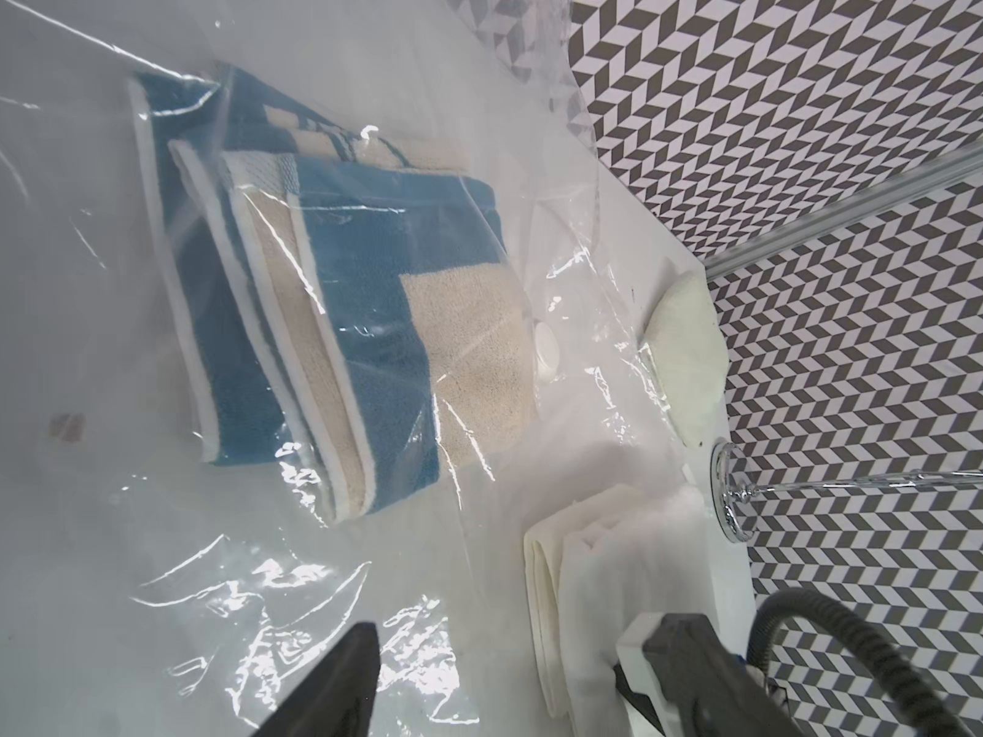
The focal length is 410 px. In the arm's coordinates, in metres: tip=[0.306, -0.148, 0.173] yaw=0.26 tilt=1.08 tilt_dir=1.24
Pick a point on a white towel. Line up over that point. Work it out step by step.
White towel: pixel (615, 569)
Where the gripper would land: (258, 581)
Offset right in the picture ~ 0.226 m
Offset up in the picture ~ 0.000 m
Picture right, in the arm's axes = (cos(yaw), sin(yaw)) = (cos(0.26), sin(0.26)) = (0.966, 0.257)
Picture up, in the arm's axes = (-sin(yaw), cos(yaw)) = (-0.257, 0.966)
Move = offset right * picture right + offset up * picture up = 0.226 * (0.966, 0.257) + 0.000 * (-0.257, 0.966) = (0.218, 0.058) m
Target = tip + move = (0.306, -0.148) + (0.218, 0.058) = (0.524, -0.090) m
Distance to move = sqrt(0.218**2 + 0.058**2) = 0.226 m
Lined up before the move (within 0.02 m)? 0.226 >= 0.02, so no
